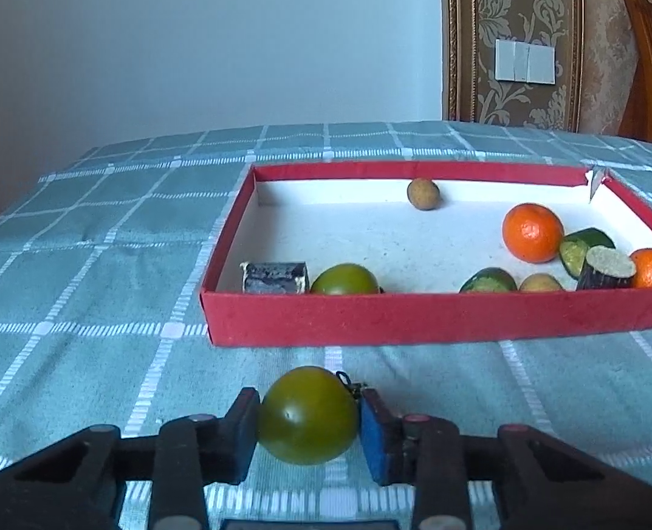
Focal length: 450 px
Operator: dist the point at (566, 124) to the point at (586, 32) (centimetres)? Return JSON.
Robot: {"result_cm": 28}
Operator: i need the depth for the point at (54, 107)
I need it in centimetres. Return JSON.
Robot: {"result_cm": 71}
Operator: What's the straight distance from the point at (524, 527) over to the point at (54, 107) (centimetres)? Return JSON.
Robot: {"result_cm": 92}
Operator: In this picture, how far from the camera is the point at (102, 30) (centimetres)? Return JSON.
Robot: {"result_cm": 68}
Operator: Depth check: which is nearer the camera, the point at (566, 124) or the point at (380, 467)? Return JSON.
Robot: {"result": "point at (380, 467)"}
Operator: The point at (524, 527) vs the point at (586, 32): is the first one farther from the camera? Return JSON.
Robot: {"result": false}
